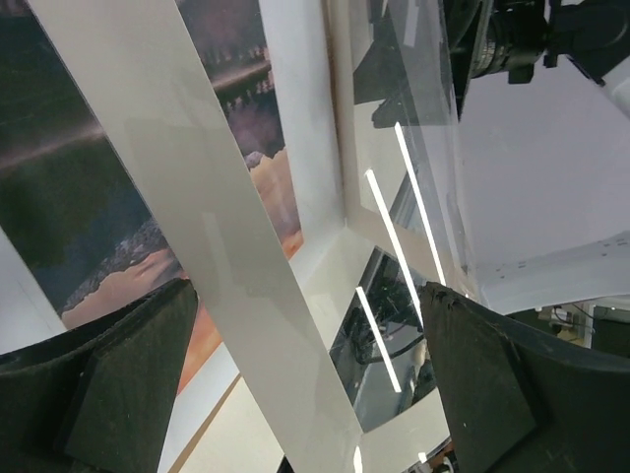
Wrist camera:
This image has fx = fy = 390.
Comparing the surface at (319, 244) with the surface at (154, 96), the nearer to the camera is the surface at (154, 96).
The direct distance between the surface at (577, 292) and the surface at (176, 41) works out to 18.9 inches.
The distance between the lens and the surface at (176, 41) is 4.5 inches.
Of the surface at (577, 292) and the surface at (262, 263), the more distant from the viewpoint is the surface at (577, 292).
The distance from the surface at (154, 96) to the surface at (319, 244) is 11.2 inches.
